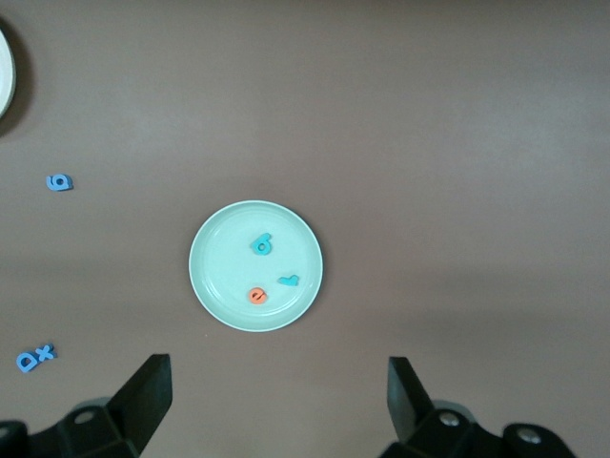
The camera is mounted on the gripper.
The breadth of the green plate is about 0.20 m.
